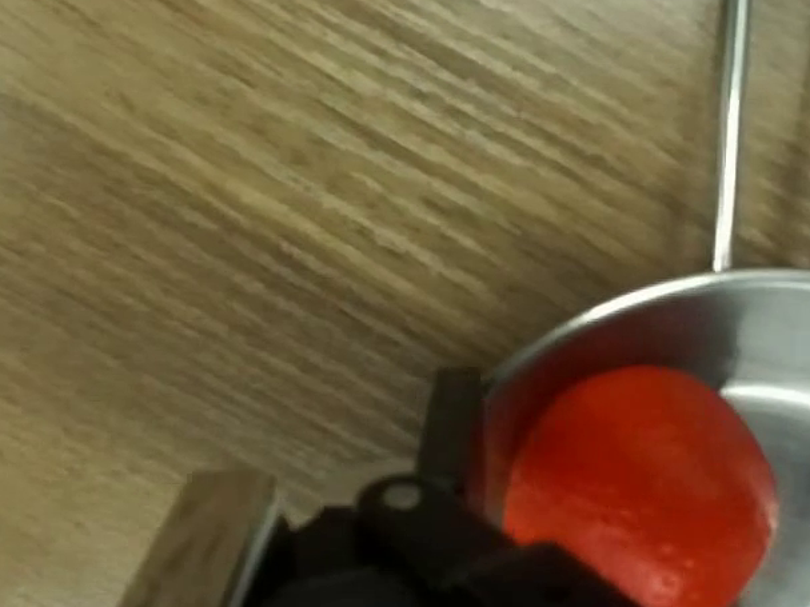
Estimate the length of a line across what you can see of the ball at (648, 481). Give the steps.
Actual size: about 4.7 cm
Opposite edges: (530, 416), (769, 549)
Apparent size = sqrt((769 - 530)^2 + (549 - 416)^2) = 274 px
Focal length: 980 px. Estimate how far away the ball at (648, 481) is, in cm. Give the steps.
Distance from the camera = focal length * actual size / apparent size = 980 * 4.7 / 274 = 16.8 cm
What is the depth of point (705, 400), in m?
0.17
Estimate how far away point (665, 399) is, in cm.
16.8
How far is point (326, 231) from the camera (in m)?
0.18
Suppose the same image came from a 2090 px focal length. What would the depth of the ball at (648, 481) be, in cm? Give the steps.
Distance from the camera = focal length * actual size / apparent size = 2090 * 4.7 / 274 = 35.9 cm
